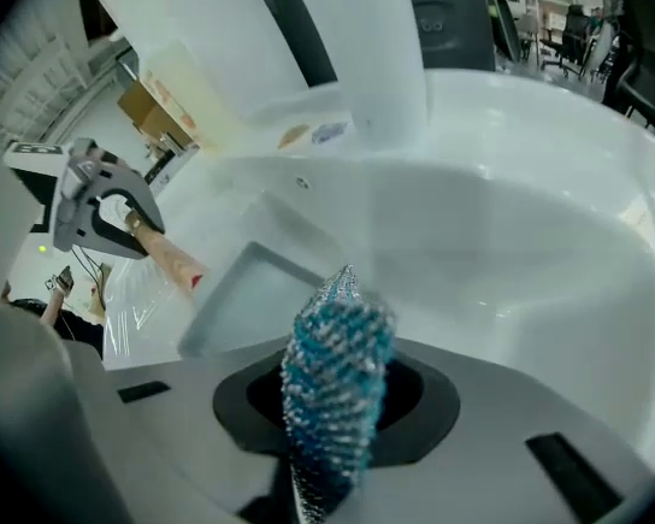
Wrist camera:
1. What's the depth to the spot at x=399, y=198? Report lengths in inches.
4.8 in
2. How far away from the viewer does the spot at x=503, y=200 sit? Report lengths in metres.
0.070 m
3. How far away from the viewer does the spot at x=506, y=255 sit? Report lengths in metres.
0.094 m
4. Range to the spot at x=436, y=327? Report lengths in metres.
0.158 m
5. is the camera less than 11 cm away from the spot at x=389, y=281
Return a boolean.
false
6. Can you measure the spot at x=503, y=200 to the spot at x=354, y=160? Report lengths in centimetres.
10.1 cm
